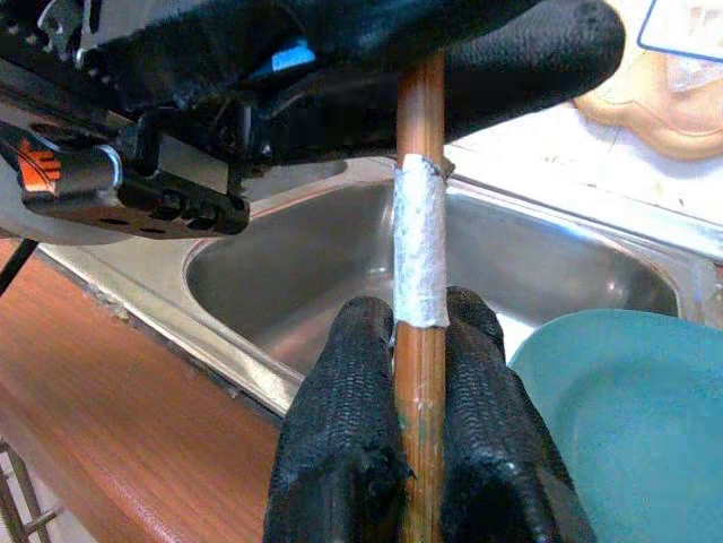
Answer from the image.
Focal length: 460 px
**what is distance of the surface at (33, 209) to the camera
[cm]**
About 9.4 centimetres

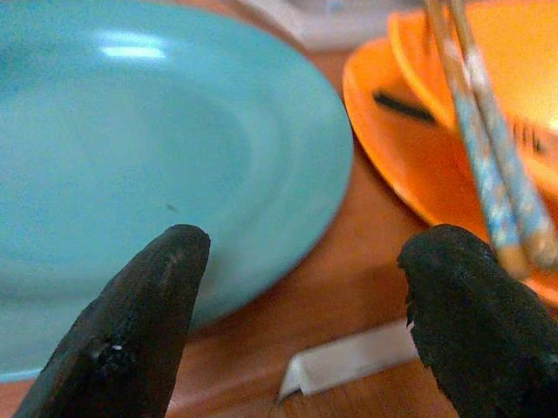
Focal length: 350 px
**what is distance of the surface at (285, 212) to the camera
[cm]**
About 14.4 centimetres

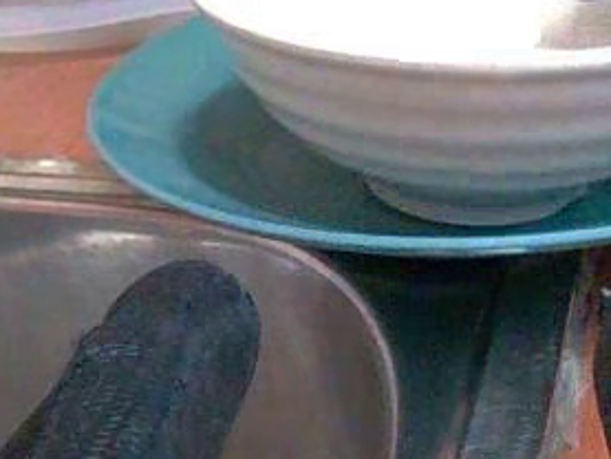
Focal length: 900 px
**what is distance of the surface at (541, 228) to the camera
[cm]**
About 23.1 centimetres

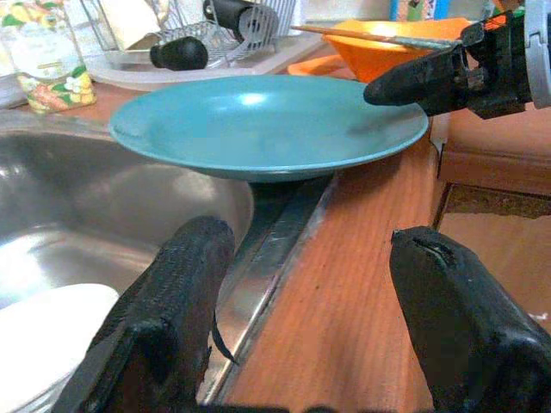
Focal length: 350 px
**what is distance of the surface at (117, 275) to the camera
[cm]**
About 38.8 centimetres

